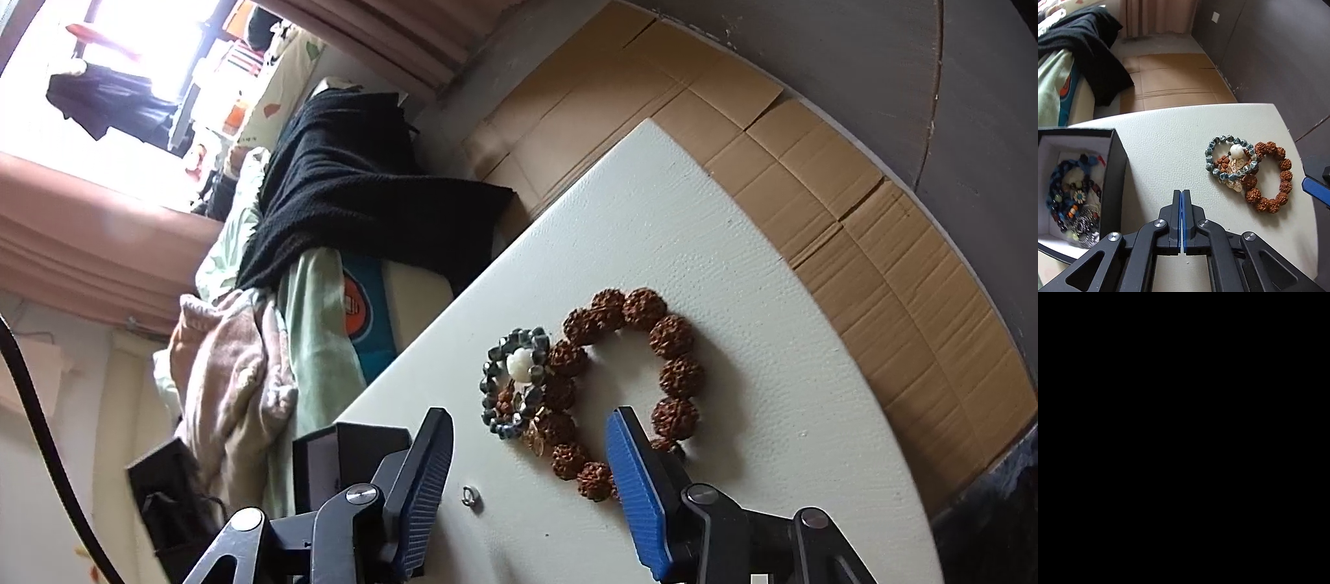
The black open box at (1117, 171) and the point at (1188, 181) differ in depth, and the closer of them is the black open box at (1117, 171).
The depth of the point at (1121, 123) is seven inches.
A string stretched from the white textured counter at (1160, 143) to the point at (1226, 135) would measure three inches.
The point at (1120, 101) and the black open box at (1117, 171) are twenty-nine inches apart.
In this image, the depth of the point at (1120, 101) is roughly twenty-nine inches.
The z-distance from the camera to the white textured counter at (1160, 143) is seven inches.
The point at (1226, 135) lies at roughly seven inches from the camera.
